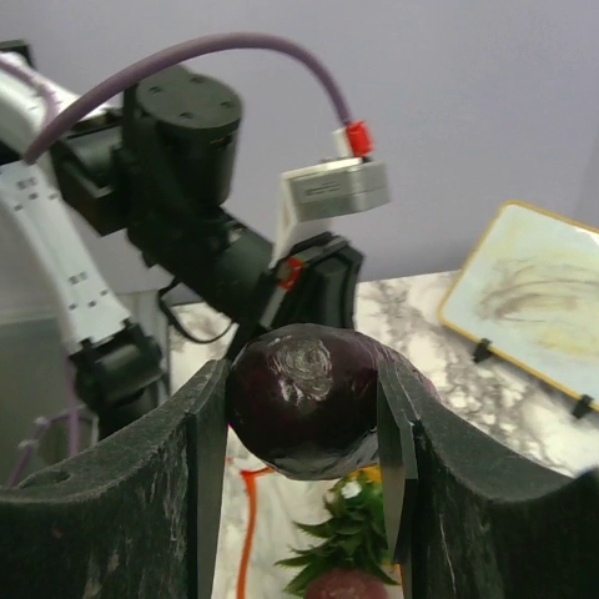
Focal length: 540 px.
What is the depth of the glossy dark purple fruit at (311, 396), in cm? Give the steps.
True span ≈ 3.9 cm
Edge pixels: (278, 469), (342, 329)
Apparent span = √((342 − 278)² + (469 − 329)²) = 154 px
Distance = focal length × true span / apparent span = 540 × 3.9 / 154 = 13.7 cm
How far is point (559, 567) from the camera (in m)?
0.047
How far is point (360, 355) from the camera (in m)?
0.142
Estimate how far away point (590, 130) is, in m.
0.916
